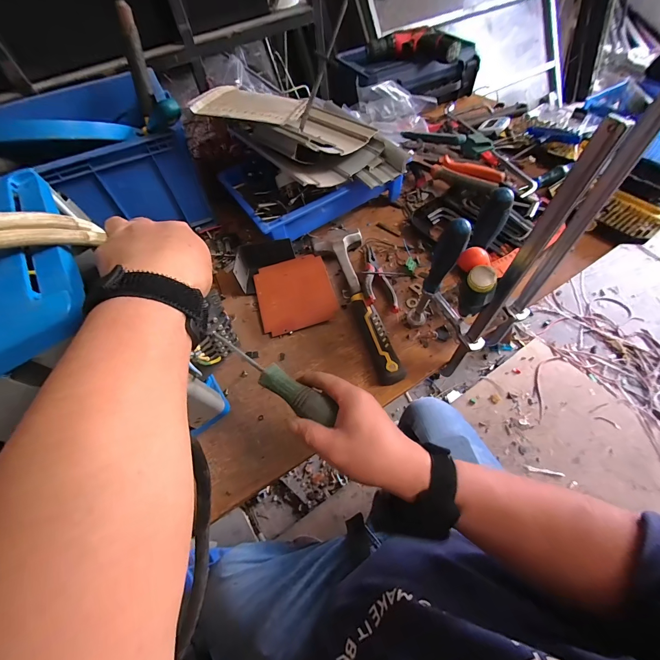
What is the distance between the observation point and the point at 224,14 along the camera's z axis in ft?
2.45

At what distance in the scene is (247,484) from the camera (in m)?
0.39

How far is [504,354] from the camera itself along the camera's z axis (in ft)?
3.81

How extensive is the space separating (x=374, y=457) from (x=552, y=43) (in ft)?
7.88

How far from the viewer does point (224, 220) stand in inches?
26.29

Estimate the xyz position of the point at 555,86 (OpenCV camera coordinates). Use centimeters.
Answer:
(126.1, -136.4, 172.5)

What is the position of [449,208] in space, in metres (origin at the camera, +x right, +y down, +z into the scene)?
(0.227, -0.231, 0.588)

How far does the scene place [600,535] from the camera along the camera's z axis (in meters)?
0.22

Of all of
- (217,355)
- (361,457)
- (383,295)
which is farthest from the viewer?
(383,295)

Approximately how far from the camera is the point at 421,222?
0.58m

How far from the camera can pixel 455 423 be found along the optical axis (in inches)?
23.36

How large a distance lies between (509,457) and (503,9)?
2014 millimetres

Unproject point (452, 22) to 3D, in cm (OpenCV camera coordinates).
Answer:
(56.5, -141.7, 142.0)

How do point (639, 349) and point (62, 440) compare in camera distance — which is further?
point (639, 349)

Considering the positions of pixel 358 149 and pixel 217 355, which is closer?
pixel 217 355

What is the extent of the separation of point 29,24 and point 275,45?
1.32 metres

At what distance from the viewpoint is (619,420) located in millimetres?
936

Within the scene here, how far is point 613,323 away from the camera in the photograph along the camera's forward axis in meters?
1.17

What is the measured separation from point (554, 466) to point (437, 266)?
904 mm

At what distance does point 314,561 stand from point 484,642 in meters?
0.34

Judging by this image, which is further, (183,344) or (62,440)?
(183,344)

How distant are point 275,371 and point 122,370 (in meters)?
0.17

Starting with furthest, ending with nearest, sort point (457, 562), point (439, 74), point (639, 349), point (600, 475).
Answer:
point (639, 349) > point (600, 475) > point (439, 74) > point (457, 562)
